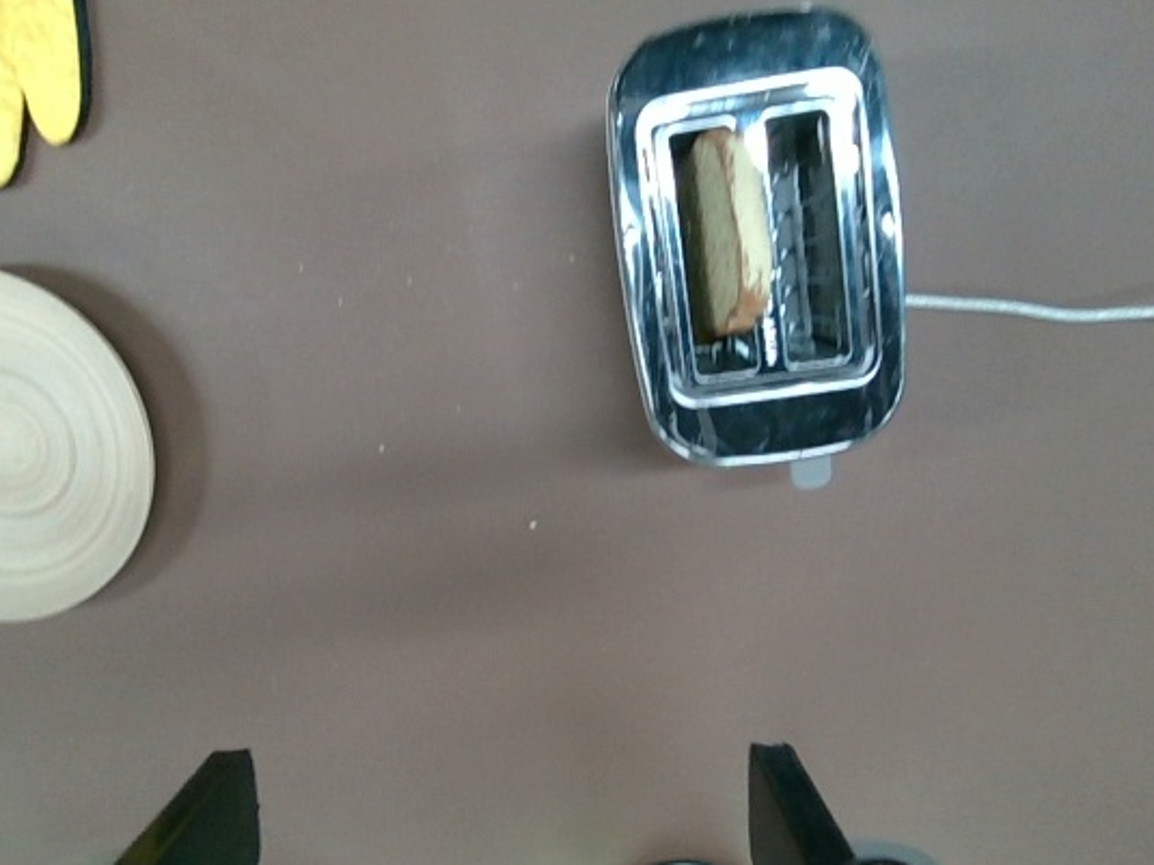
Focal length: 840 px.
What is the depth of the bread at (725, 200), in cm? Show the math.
Actual span ≈ 10.8 cm
Endpoints: (719, 128), (736, 332)
Apparent span = √((736 − 719)² + (332 − 128)²) = 205 px
Distance from the camera = focal length × actual span ÷ apparent span = 840 × 10.8 ÷ 205 = 44.3 cm
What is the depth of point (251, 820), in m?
0.15
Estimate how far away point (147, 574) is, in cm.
73.6
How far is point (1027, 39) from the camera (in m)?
0.59
